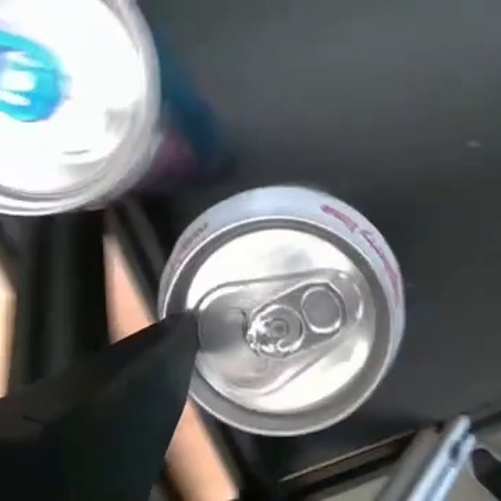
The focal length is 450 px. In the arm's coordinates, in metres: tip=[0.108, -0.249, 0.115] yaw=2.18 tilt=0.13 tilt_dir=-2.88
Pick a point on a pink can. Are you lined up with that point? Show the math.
Pink can: at (277, 330)
Going straight down, the gripper lands at: (351, 333)
Offset right in the picture ≈ -0.017 m
Offset up in the picture ≈ 0.003 m
Picture right, in the arm's axes = (cos(yaw), sin(yaw)) = (cos(2.18), sin(2.18)) = (-0.572, 0.820)
Picture up, in the arm's axes = (-sin(yaw), cos(yaw)) = (-0.820, -0.572)
Move = offset right × picture right + offset up × picture up = -0.017 × (-0.572, 0.820) + 0.003 × (-0.820, -0.572) = (0.007, -0.016) m
New position = tip + move = (0.108, -0.249) + (0.007, -0.016) = (0.115, -0.265) m
Length of the move = √(0.007² + (-0.016)²) = 0.017 m
Lined up (within 0.02 m)? 0.017 < 0.02, so yes
